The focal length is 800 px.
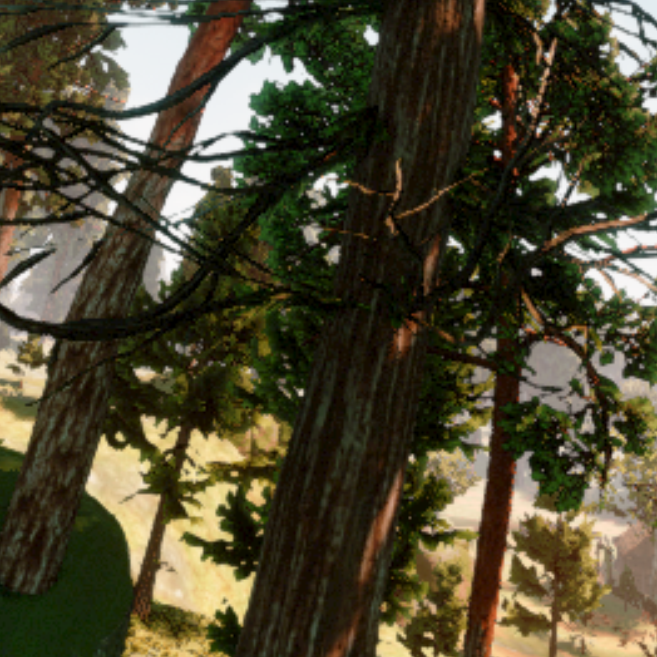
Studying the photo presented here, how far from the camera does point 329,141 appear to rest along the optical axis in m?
8.97

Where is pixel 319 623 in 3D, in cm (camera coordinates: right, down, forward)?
(2, 288, 883)

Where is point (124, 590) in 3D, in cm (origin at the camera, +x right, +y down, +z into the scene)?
(-486, 635, 2288)

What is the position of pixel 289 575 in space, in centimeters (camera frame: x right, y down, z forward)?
(-30, 245, 898)

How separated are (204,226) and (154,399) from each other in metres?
6.83

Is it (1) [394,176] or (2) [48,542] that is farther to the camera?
(2) [48,542]

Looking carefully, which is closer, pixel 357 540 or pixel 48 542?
pixel 357 540

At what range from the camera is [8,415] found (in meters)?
45.9

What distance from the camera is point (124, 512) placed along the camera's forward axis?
42983mm

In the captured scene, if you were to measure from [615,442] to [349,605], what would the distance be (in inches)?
273

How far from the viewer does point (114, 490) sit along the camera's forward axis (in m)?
43.8

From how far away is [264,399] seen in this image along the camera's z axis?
81.1 ft

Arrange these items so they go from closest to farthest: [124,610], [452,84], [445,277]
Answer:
[452,84] → [445,277] → [124,610]

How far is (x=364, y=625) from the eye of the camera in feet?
29.7

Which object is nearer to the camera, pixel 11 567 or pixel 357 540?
pixel 357 540

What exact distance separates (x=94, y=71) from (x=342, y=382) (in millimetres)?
55395

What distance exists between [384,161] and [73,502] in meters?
15.3

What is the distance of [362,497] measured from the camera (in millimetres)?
9020

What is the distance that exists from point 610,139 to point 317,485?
8387 millimetres

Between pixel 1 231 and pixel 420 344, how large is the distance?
50134 millimetres

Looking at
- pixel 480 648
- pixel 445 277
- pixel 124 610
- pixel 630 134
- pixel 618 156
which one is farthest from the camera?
pixel 124 610

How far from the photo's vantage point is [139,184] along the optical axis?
2305 cm

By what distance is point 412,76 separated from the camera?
9.55 m
